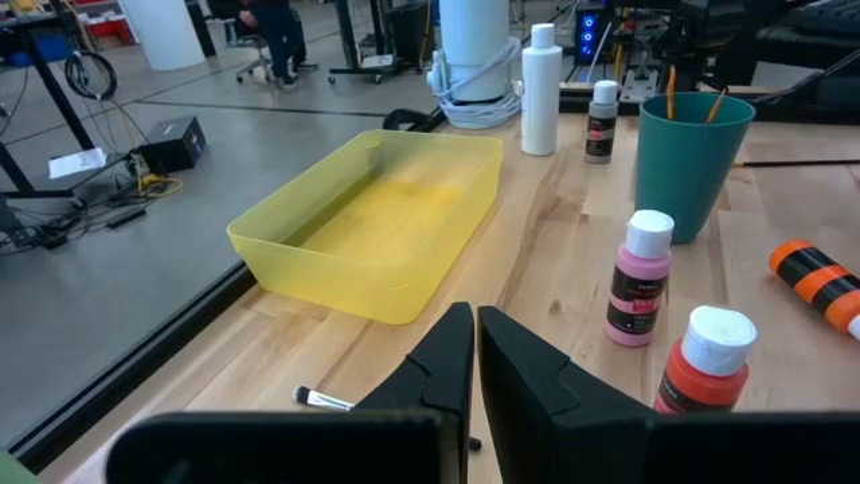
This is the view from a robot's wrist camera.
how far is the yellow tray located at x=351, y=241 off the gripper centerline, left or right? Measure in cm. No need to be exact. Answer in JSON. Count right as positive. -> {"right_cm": -10}
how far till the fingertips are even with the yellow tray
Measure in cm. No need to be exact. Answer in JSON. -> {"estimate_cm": 35}
